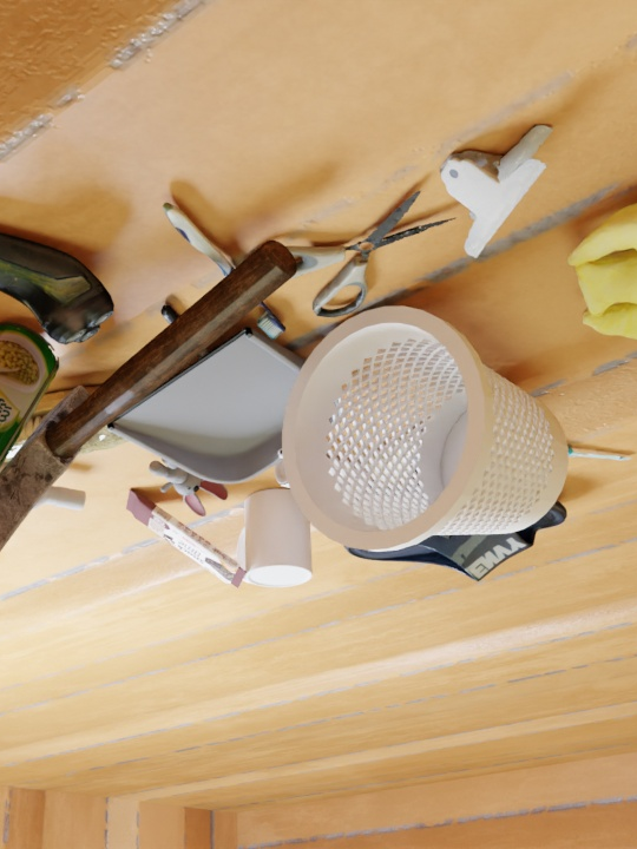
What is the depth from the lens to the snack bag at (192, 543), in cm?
120.5
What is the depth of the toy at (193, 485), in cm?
114.1
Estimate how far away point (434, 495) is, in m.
1.060
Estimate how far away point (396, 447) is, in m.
1.069
